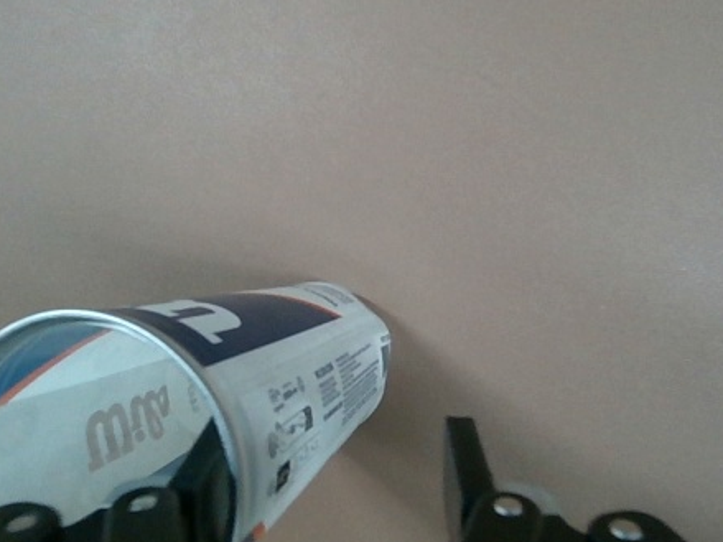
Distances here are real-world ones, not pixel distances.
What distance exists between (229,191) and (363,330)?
11.6cm

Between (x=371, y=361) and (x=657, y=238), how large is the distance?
15.0cm

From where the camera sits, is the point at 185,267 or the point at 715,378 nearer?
the point at 715,378

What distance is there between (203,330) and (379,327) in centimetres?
16.8

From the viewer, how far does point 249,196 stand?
350 mm

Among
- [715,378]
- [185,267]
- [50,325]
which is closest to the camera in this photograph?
[50,325]

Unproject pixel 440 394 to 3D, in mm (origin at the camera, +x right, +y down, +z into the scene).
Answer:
(40, 62, 327)

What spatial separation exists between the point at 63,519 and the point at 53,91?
11.88 inches

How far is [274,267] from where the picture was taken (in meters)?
0.35

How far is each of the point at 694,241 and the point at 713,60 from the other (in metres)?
0.09

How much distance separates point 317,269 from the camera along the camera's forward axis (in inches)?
13.45

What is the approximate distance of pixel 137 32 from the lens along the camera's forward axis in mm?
365

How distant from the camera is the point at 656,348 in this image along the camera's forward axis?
30.3 centimetres

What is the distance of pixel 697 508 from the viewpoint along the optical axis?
300mm

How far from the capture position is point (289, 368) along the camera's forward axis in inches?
7.58

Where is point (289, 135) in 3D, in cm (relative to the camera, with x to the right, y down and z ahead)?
(-3.9, -7.3, 34.4)

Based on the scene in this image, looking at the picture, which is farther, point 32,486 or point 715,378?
point 715,378

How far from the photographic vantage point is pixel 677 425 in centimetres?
30.1

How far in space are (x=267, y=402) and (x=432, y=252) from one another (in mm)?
175

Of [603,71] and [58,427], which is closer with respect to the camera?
[58,427]

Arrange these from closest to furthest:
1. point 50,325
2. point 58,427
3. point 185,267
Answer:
1. point 50,325
2. point 58,427
3. point 185,267

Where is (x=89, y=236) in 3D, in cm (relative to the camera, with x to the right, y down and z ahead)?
(-15.7, -2.0, 37.3)

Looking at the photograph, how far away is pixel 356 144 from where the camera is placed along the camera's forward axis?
33.6 cm
